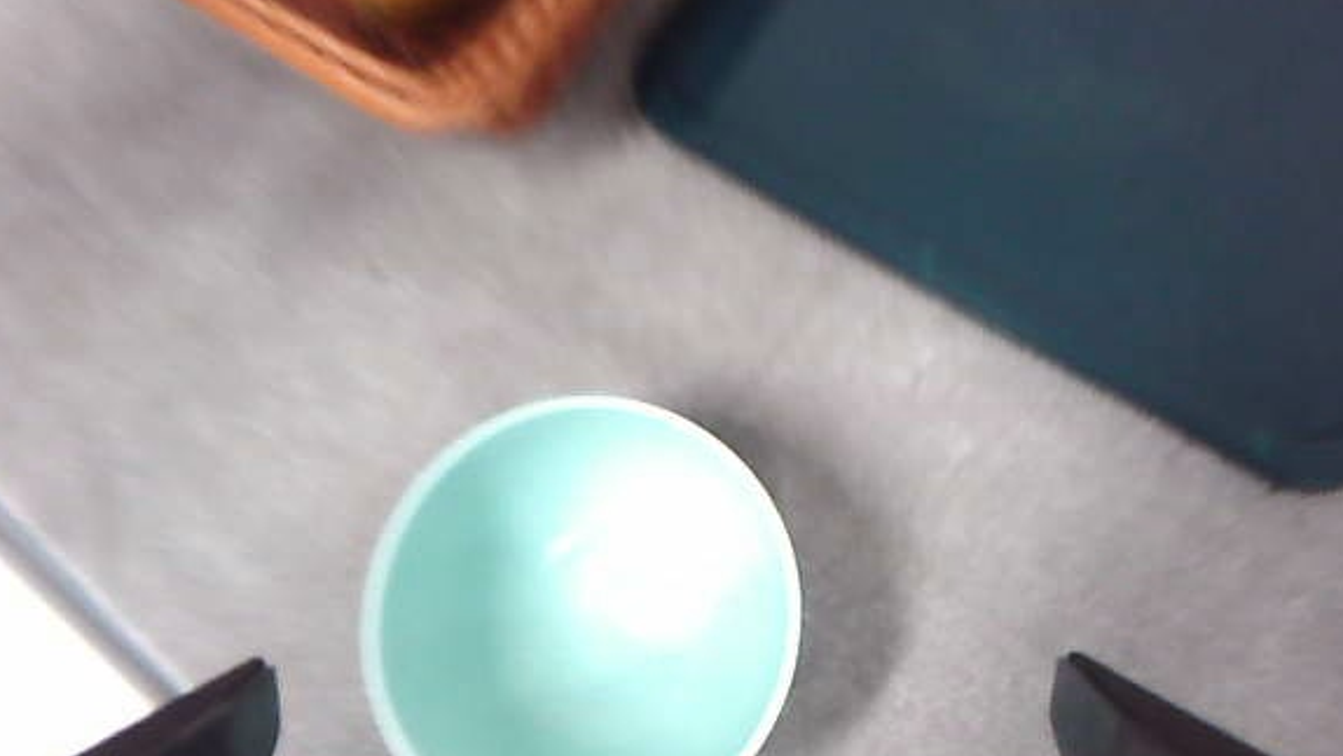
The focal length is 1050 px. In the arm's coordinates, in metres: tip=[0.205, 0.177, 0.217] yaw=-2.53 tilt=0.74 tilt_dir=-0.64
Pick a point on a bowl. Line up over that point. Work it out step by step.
Bowl: at (581, 623)
Spot straight below the gripper: (853, 752)
Error right in the picture: about -0.081 m
Error up in the picture: about 0.038 m
Picture right, in the arm's axes = (cos(yaw), sin(yaw)) = (cos(-2.53), sin(-2.53)) = (-0.819, -0.574)
Picture up, in the arm's axes = (-sin(yaw), cos(yaw)) = (0.574, -0.819)
Move = error right * picture right + error up * picture up = -0.081 * (-0.819, -0.574) + 0.038 * (0.574, -0.819) = (0.088, 0.015) m
New position = tip + move = (0.205, 0.177) + (0.088, 0.015) = (0.293, 0.192) m
Length of the move = sqrt(0.088^2 + 0.015^2) = 0.089 m
Lined up already (within 0.02 m)? 0.089 >= 0.02, so no
